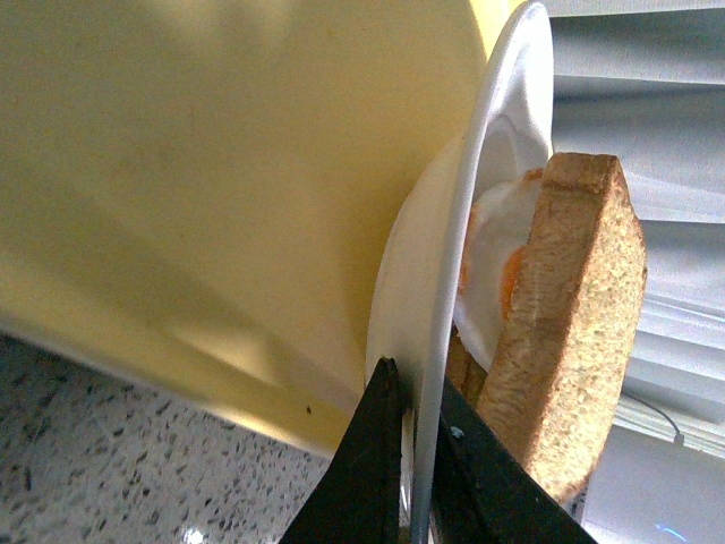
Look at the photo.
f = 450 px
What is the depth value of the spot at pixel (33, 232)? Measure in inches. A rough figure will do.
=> 3
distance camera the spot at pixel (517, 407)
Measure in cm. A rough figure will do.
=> 12
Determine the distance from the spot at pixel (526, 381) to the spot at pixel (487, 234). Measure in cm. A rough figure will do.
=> 5
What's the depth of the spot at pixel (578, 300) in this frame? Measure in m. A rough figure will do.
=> 0.12
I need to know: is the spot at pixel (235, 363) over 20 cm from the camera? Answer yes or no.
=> no
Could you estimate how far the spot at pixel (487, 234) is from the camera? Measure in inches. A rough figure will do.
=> 6
